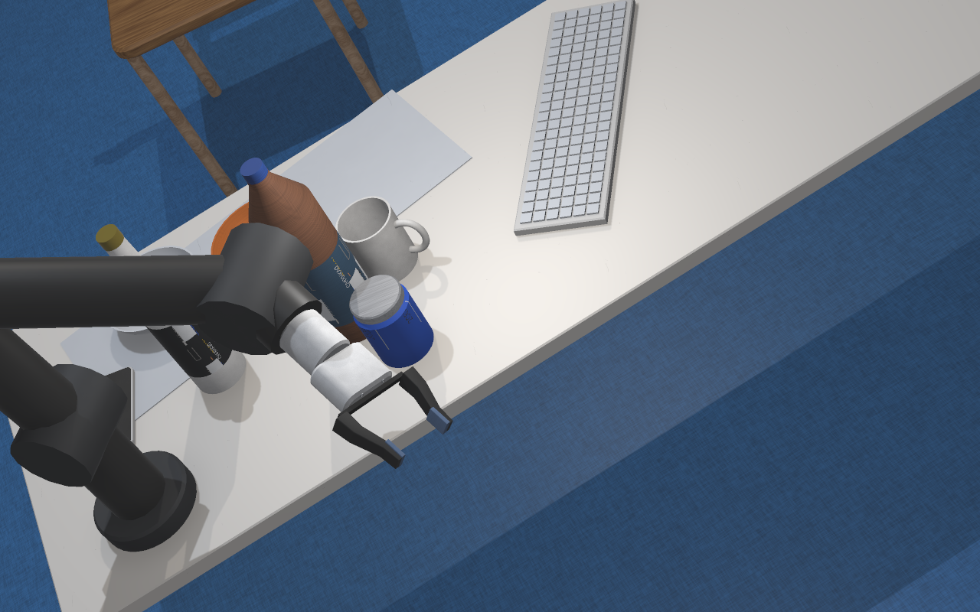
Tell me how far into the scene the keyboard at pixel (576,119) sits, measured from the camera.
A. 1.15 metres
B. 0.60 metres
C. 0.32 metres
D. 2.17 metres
D.
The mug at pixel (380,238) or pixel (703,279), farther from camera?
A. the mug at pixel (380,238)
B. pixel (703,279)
B.
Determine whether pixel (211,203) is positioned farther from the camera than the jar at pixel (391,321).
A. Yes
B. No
A.
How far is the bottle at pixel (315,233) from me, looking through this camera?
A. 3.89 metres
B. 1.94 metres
B.
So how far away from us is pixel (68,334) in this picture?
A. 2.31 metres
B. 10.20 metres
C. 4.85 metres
A.
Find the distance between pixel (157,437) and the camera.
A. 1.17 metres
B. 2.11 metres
B.
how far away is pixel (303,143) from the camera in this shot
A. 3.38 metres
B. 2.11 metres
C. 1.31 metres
A.
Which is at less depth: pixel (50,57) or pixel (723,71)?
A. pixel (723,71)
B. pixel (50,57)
A.
